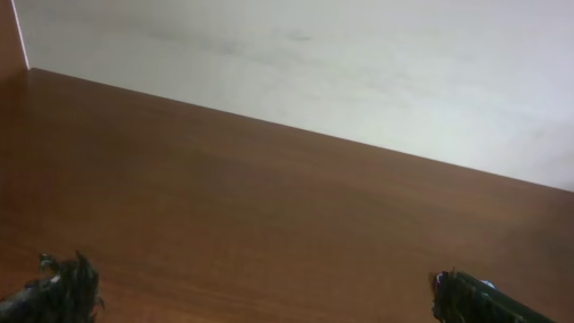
Quick one: depth of the pale wall at [365, 45], in millimetres? A rough figure will do.
617 mm
Pixel [22, 119] or pixel [303, 291]: which one is nearer the camera?
pixel [303, 291]
Which of the two, pixel [62, 143] or pixel [134, 45], is further from the camera?
pixel [134, 45]
